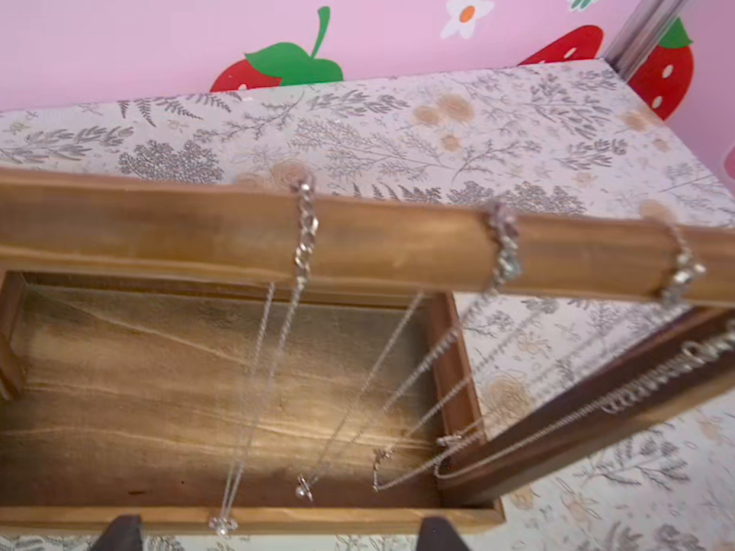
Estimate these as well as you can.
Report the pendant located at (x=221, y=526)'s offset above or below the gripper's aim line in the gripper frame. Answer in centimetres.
down 16.7
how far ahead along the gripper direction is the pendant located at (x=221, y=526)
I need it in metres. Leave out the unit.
0.122
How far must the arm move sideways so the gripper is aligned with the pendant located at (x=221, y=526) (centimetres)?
left 3.9
